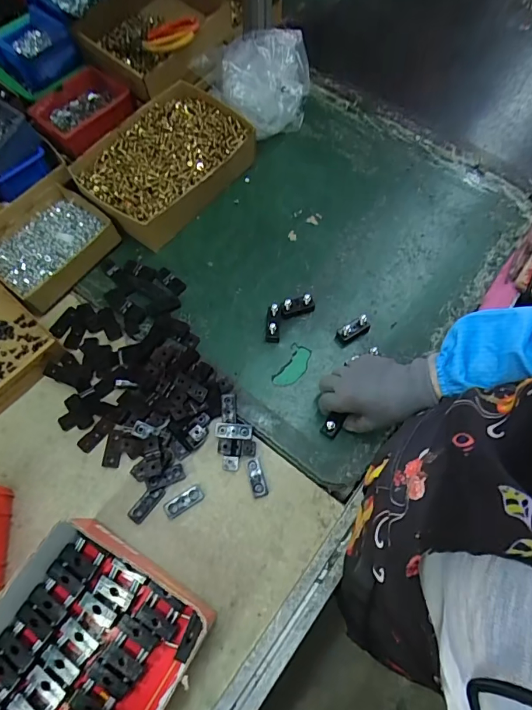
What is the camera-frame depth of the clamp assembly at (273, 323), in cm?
60.9
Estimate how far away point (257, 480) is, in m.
0.549
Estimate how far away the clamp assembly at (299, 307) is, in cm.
62.1
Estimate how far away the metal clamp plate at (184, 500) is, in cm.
53.7
